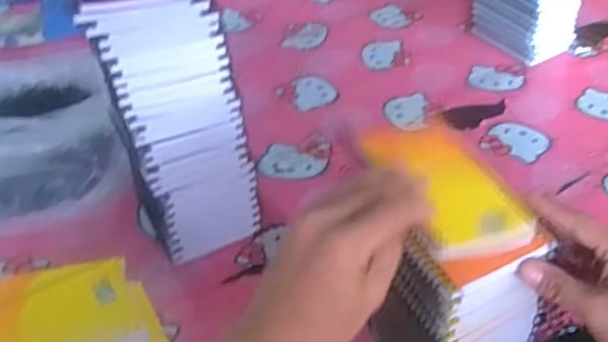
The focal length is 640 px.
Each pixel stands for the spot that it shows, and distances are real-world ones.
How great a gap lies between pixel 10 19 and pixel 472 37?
0.70 meters

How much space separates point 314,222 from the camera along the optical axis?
1.257 feet

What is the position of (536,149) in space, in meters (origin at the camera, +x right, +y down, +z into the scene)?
(0.286, -0.026, 0.755)

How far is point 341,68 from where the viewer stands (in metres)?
0.96

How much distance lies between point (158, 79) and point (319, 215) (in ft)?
0.77

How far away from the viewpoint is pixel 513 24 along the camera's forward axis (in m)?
0.90

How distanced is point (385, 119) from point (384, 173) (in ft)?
1.36

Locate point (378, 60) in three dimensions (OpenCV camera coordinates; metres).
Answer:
(0.114, -0.166, 0.956)

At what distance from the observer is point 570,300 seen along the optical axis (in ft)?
1.30

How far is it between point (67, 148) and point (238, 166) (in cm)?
18.1

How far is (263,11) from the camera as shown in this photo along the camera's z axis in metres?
1.11

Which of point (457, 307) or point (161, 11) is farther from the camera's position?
point (161, 11)

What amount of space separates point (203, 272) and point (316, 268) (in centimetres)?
32.7

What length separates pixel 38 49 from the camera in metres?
1.07

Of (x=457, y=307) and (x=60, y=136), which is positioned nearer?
(x=457, y=307)

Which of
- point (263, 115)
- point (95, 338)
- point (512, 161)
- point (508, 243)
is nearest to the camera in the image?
point (508, 243)

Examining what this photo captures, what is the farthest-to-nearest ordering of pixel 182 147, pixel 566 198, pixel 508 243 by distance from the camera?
pixel 566 198, pixel 182 147, pixel 508 243

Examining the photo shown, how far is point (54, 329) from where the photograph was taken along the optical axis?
491mm

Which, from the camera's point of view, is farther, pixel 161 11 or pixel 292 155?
pixel 292 155

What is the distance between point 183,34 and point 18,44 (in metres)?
0.64

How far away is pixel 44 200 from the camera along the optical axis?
0.76m

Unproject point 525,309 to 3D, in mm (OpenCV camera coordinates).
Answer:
(173, 109, 488)

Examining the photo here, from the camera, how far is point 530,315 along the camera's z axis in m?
0.49
